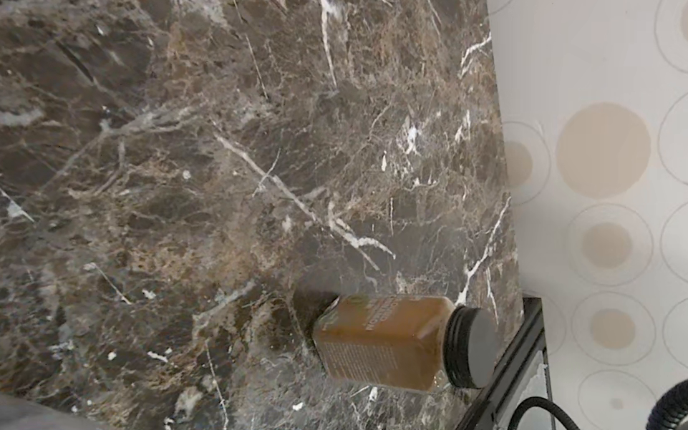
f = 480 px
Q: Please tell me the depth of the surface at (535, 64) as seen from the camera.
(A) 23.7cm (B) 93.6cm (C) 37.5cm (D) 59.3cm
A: (D)
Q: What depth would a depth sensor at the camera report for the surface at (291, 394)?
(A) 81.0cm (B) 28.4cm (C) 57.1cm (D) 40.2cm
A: (B)
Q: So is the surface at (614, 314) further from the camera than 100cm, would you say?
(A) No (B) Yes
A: (A)
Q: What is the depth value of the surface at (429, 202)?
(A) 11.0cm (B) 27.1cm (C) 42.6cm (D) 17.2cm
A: (C)
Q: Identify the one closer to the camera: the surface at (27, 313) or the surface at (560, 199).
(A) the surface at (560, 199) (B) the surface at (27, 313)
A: (B)
